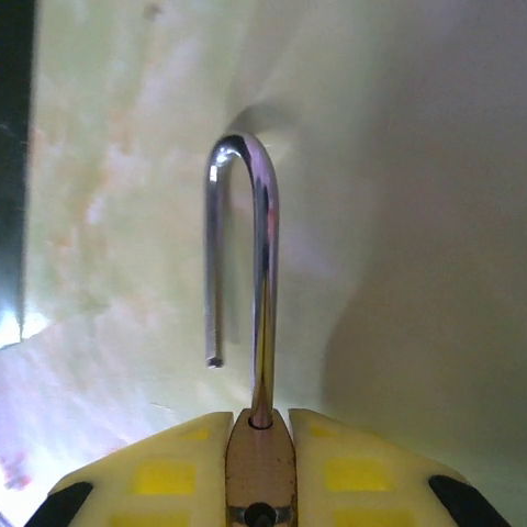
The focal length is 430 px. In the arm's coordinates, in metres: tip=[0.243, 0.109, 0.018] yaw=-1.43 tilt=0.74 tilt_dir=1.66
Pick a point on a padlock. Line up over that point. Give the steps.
Padlock: pixel (258, 467)
Where the gripper would land: (285, 410)
Gap right in the picture ≈ 0.010 m (as if seen from straight overhead; perspective puts the point's pixel left of the landing spot)
Gap up in the picture ≈ 0.007 m (as if seen from straight overhead; perspective puts the point's pixel below the landing spot)
Picture right, in the arm's axes = (cos(yaw), sin(yaw)) = (cos(-1.43), sin(-1.43)) = (0.140, -0.990)
Picture up, in the arm's axes = (-sin(yaw), cos(yaw)) = (0.990, 0.140)
Move = gap right · picture right + gap up · picture up = 0.010 · (0.140, -0.990) + 0.007 · (0.990, 0.140) = (0.008, -0.009) m
New position = tip + move = (0.243, 0.109) + (0.008, -0.009) = (0.251, 0.100) m
Distance to move = √(0.008² + (-0.009)²) = 0.012 m
Lined up before moving (within 0.02 m)? 0.012 < 0.02, so yes
